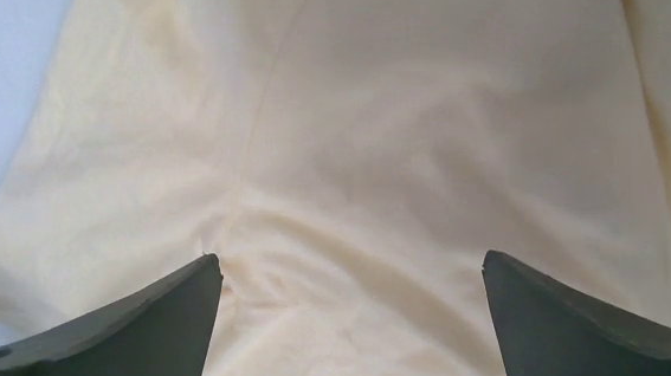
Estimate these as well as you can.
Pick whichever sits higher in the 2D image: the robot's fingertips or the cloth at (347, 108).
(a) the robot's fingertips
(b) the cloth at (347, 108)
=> (b)
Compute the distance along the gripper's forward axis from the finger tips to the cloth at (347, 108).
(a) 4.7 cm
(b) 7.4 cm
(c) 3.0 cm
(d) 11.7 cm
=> (b)
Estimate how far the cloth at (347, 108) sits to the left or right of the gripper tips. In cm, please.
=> 0.2 cm left.
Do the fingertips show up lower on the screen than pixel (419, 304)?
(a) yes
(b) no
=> (b)
